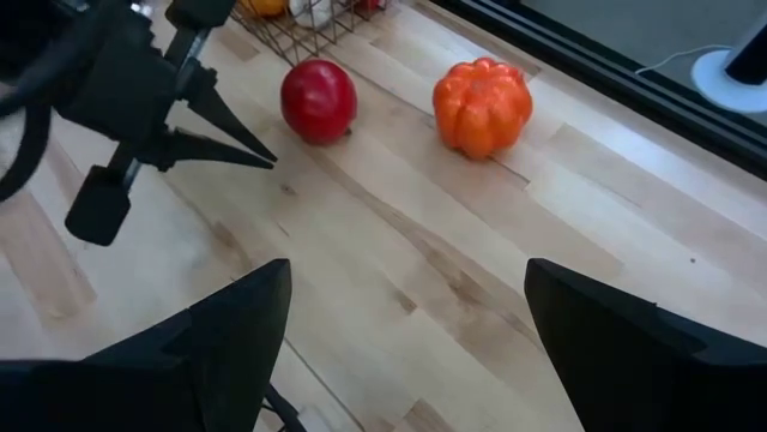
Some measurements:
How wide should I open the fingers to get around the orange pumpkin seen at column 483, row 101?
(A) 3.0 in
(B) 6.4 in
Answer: A
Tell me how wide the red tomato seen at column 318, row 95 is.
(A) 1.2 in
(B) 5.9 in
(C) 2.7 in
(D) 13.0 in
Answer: C
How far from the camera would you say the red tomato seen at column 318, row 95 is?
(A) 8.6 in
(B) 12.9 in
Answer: B
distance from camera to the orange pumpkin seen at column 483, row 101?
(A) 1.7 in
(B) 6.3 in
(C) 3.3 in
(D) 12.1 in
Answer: D
